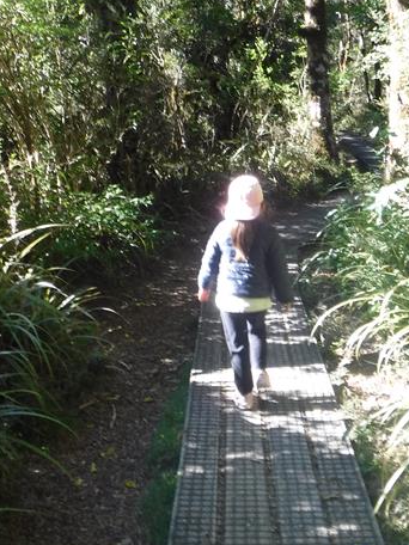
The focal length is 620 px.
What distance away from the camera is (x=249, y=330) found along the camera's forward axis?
4.64 m

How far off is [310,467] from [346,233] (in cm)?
324

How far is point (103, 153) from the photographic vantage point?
7.82 metres

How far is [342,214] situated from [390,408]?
3850 mm

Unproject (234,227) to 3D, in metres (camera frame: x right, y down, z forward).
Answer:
(0.21, -0.31, 4.24)

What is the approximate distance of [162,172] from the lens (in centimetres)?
912

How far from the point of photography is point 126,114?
8.02 metres

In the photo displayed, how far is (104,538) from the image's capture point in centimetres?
344

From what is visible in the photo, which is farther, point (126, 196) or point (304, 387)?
point (126, 196)

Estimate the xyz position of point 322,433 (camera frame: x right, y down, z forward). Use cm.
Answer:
(76, 102, 412)

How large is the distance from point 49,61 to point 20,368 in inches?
158

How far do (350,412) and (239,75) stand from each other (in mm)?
8031

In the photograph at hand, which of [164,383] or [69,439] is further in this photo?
[164,383]

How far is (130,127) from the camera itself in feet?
26.2

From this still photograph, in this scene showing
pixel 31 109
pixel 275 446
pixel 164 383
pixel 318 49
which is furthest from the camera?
pixel 318 49

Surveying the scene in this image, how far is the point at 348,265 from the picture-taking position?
6.07 meters

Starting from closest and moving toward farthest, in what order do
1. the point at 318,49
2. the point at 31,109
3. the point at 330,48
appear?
the point at 31,109 < the point at 318,49 < the point at 330,48

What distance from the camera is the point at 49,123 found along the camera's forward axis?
274 inches

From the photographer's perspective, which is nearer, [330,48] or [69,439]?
[69,439]

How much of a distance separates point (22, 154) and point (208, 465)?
4251 millimetres

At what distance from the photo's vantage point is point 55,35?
6.35m

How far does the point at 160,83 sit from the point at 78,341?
16.6 feet

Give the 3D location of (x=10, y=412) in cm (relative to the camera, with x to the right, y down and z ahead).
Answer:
(-108, 78, 361)
